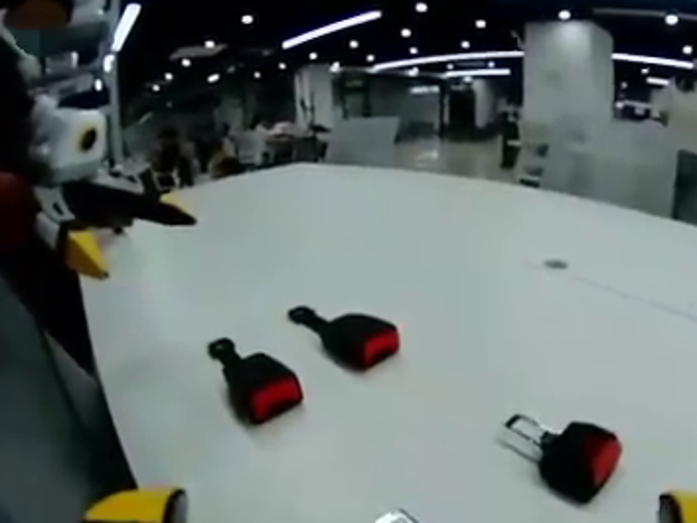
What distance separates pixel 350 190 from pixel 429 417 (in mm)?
984

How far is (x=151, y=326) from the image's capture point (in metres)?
0.491

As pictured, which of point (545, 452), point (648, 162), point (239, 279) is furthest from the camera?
point (648, 162)

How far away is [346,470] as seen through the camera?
0.258 m

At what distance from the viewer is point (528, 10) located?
431.0 centimetres

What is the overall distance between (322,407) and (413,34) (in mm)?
6438

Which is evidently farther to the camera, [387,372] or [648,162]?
[648,162]

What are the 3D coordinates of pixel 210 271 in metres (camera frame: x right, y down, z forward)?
(-0.230, 0.012, 0.666)

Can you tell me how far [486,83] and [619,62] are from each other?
76.79 inches

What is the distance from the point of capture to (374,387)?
34.4 cm

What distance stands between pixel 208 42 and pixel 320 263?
5931 mm

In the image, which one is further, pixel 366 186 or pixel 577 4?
pixel 577 4

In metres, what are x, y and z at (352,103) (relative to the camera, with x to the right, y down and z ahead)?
(0.008, -2.409, 6.034)

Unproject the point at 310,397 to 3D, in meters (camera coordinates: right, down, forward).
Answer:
(-0.034, 0.114, 0.340)

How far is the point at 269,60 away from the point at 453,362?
646.8 centimetres

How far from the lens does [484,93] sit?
5.449 meters

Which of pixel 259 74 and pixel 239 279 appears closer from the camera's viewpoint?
pixel 239 279

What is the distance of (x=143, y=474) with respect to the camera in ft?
0.849

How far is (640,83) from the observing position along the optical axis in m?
4.230

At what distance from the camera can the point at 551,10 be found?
399.2cm

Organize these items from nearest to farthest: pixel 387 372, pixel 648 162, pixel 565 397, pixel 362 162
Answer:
pixel 565 397
pixel 387 372
pixel 648 162
pixel 362 162

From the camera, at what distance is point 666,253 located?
0.624 metres

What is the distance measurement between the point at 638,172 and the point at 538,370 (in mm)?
1096
